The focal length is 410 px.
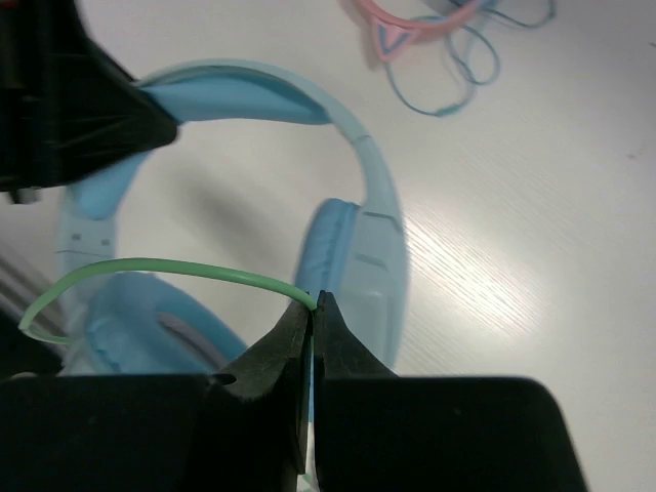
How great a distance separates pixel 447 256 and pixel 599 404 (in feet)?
0.728

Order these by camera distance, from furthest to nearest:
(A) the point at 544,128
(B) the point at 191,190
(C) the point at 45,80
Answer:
(A) the point at 544,128
(B) the point at 191,190
(C) the point at 45,80

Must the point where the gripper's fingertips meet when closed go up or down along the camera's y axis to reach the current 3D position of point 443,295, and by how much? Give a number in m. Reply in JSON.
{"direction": "down", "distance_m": 0.030}

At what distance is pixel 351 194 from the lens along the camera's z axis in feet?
1.410

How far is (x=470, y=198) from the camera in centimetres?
43.7

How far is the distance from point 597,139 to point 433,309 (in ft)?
0.886

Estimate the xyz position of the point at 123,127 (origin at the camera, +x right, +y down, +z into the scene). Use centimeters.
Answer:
(-10.5, -6.2, 20.5)

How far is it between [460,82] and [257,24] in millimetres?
234

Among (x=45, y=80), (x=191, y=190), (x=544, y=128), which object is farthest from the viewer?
(x=544, y=128)

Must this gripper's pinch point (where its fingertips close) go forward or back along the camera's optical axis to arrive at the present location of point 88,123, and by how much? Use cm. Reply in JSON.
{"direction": "forward", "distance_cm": 3.8}

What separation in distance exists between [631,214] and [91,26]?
62.7cm

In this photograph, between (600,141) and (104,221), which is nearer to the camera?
(104,221)

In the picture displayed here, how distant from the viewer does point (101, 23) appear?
17.08 inches

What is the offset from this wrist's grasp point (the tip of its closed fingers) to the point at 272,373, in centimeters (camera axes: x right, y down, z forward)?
(-0.6, 0.4, -7.2)

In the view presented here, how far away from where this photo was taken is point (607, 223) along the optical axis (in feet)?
1.451

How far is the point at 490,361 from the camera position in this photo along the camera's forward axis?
1.377 ft

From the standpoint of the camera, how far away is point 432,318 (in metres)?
0.421

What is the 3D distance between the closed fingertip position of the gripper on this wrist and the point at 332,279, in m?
0.037

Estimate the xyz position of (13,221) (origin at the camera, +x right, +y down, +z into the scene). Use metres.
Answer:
(-0.322, -0.028, 0.408)

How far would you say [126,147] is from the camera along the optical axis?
0.702ft

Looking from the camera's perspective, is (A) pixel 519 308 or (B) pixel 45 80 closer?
(B) pixel 45 80

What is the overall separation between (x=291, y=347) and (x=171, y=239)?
1.177 ft

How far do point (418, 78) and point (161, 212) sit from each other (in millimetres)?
314

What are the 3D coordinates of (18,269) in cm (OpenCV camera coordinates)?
(-31.3, 2.0, 40.3)

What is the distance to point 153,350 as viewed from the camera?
0.172 m

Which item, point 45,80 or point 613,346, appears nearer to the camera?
point 45,80

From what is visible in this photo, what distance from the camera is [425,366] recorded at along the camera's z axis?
16.36 inches
